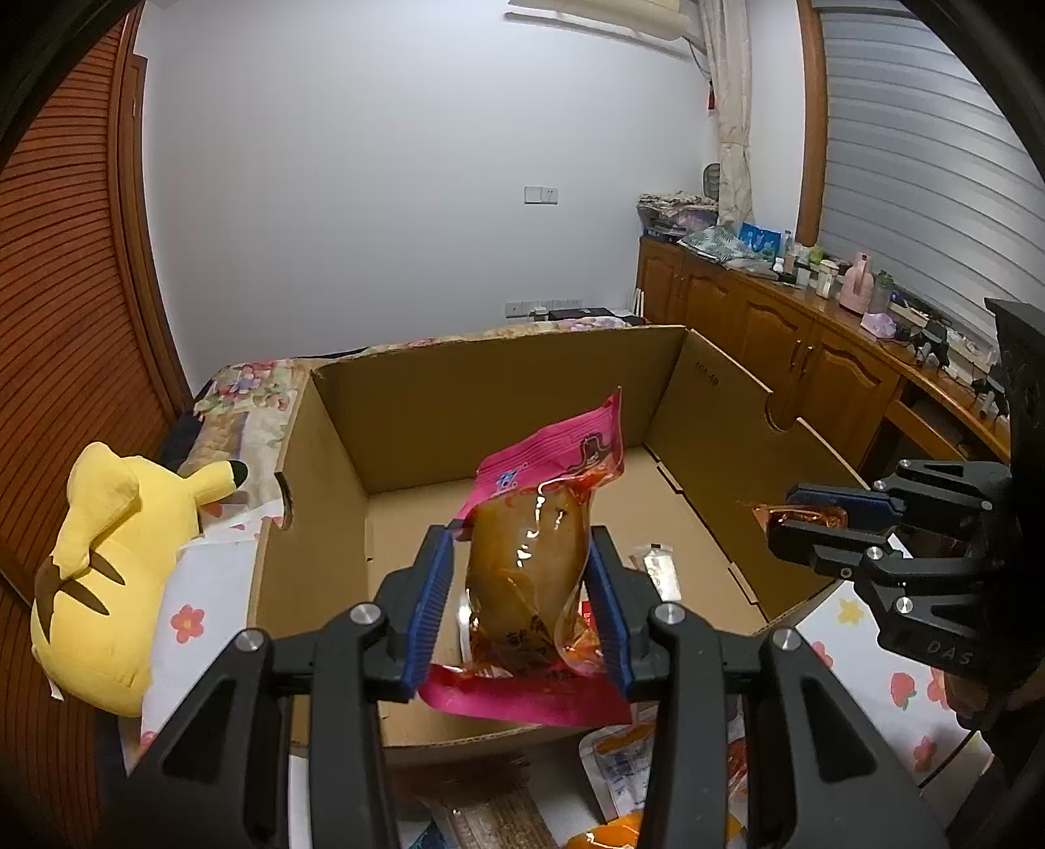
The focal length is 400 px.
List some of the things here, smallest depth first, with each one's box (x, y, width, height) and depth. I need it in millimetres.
clear plastic food package: [466, 480, 124, 195], 102 mm
white snack package: [630, 543, 52, 59], 261 mm
cardboard box: [249, 327, 612, 436], 299 mm
wooden cabinet: [788, 327, 111, 140], 989 mm
wooden cabinet: [726, 287, 87, 122], 1277 mm
blue plastic package: [739, 223, 43, 40], 1435 mm
wooden cabinet: [682, 256, 59, 97], 1549 mm
wooden cabinet: [637, 239, 49, 85], 1879 mm

